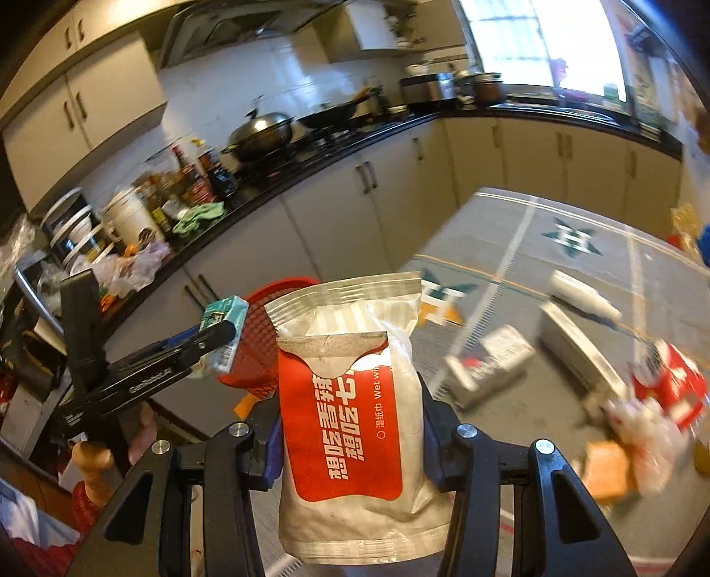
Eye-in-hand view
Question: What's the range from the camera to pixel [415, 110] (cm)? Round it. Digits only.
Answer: 131

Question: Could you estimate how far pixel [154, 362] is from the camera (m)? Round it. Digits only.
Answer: 0.14

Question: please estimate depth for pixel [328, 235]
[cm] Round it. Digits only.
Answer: 102

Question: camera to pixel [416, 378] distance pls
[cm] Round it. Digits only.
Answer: 9

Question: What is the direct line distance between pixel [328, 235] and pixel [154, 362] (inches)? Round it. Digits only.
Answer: 37

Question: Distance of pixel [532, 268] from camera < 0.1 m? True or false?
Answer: false

